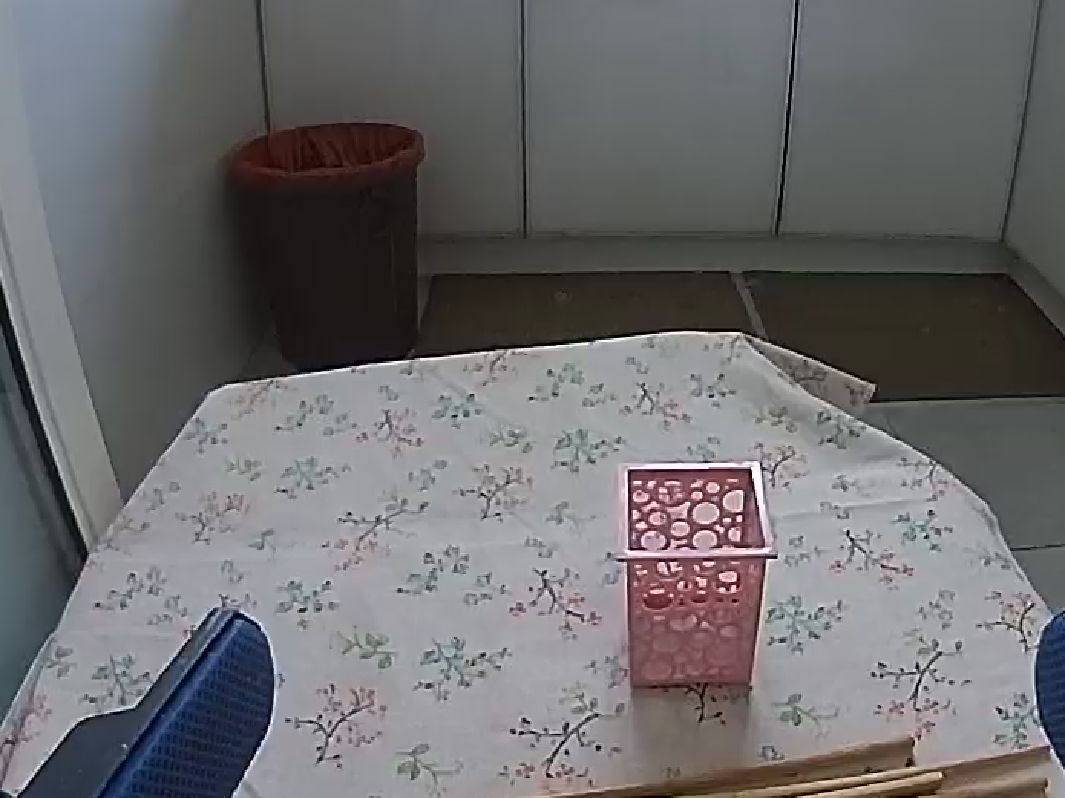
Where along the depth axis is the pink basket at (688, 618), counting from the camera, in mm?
461 mm

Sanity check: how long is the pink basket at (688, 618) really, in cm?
11.8 cm

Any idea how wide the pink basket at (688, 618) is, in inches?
2.6 in

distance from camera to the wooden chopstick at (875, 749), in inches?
17.6 in

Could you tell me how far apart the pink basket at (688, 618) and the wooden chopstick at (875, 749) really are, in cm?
12.0 cm

